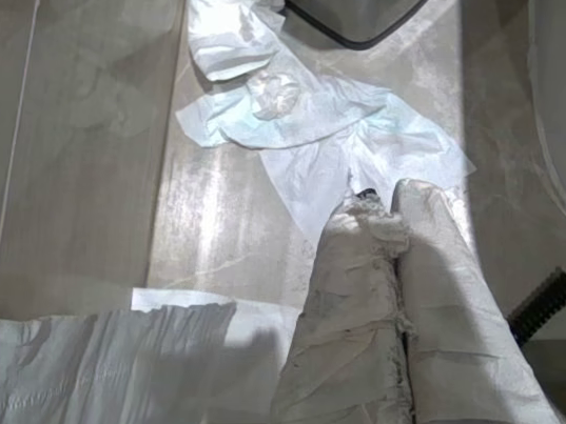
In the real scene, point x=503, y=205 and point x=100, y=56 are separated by 36.2 cm, point to point.
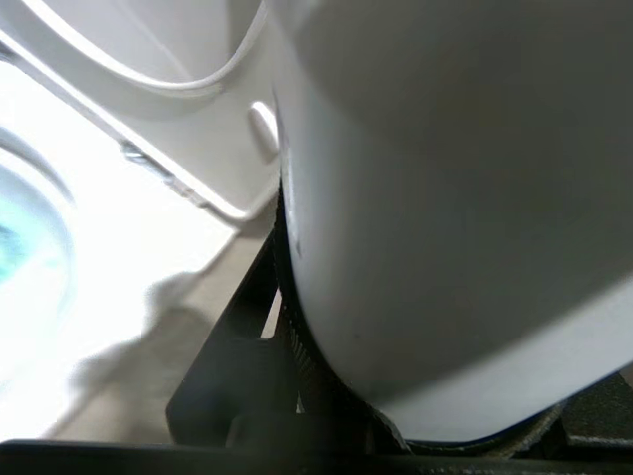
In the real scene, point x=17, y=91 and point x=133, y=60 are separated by 13.8 cm, point to point.
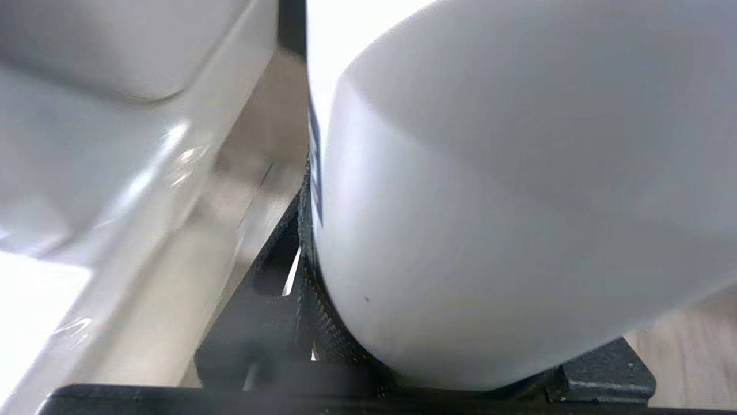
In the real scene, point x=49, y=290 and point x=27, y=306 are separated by 1.0 cm, point to point.
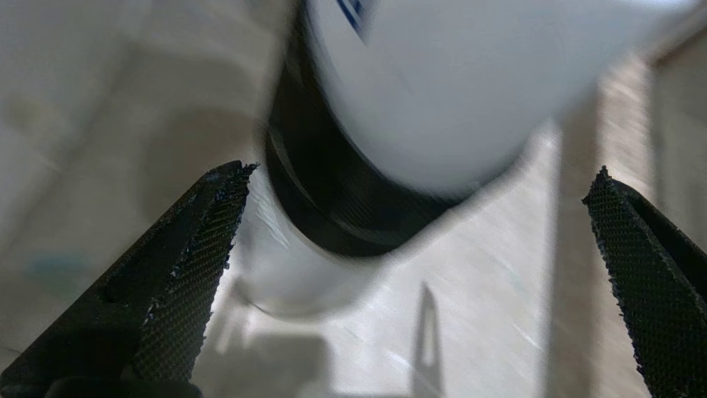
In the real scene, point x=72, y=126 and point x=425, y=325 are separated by 24.3 cm, point to point.
